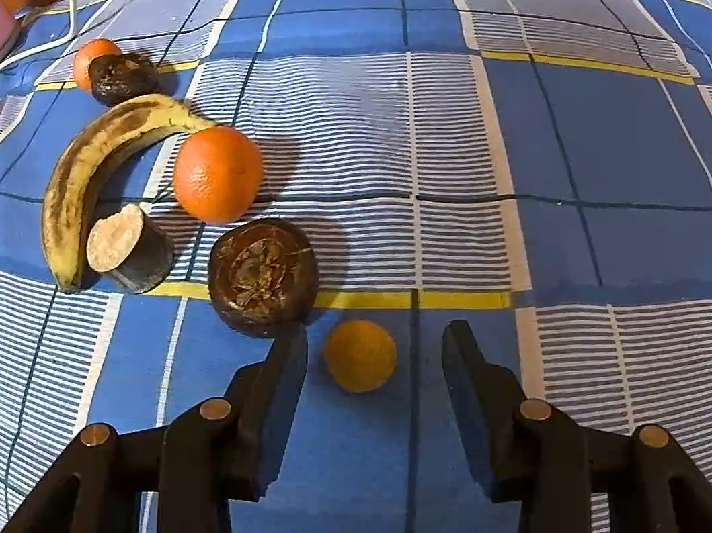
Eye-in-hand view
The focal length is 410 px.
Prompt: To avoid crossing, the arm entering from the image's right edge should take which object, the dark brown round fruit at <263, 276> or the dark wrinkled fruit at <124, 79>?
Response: the dark brown round fruit

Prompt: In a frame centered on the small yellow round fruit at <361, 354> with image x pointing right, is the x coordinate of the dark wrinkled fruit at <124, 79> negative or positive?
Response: negative

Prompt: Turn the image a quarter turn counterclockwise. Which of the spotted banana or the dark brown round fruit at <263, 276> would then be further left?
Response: the spotted banana

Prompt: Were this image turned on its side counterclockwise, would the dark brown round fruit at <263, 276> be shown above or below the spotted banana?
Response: above

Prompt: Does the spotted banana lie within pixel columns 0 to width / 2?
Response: yes

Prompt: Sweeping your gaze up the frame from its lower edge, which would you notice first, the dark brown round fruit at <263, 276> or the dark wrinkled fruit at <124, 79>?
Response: the dark brown round fruit

